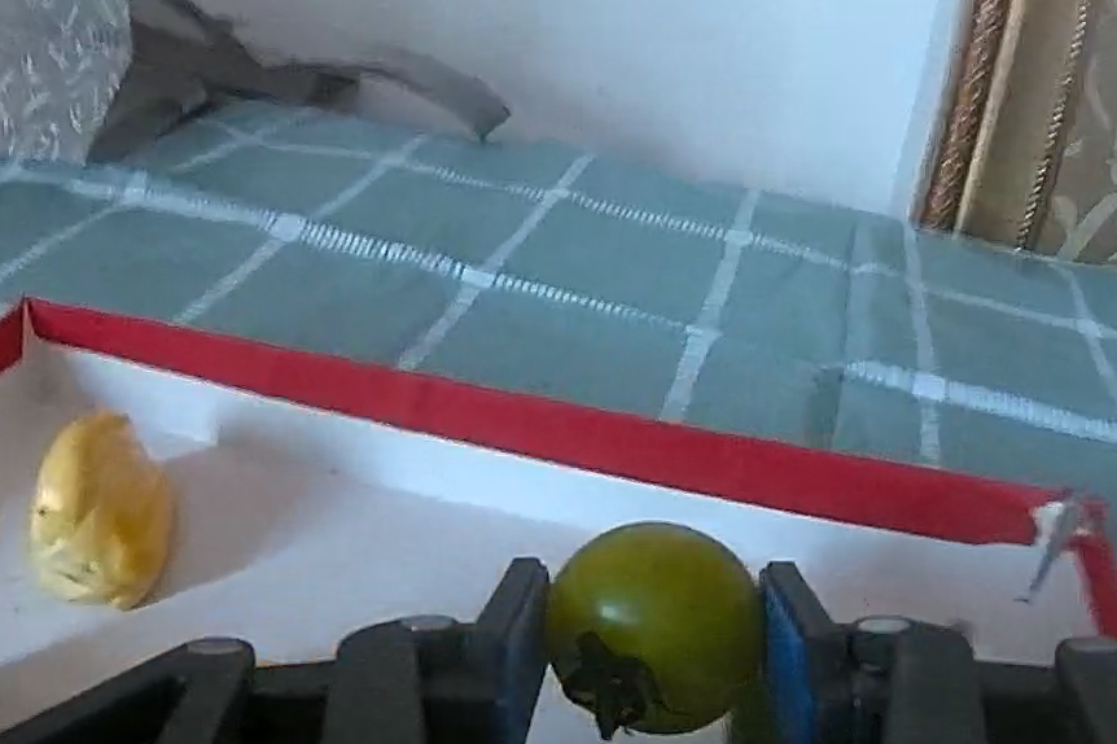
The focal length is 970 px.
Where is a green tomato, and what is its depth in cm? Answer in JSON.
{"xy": [656, 609], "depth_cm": 12.4}
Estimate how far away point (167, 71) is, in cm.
45.5
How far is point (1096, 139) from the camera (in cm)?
54.4
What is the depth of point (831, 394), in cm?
34.7
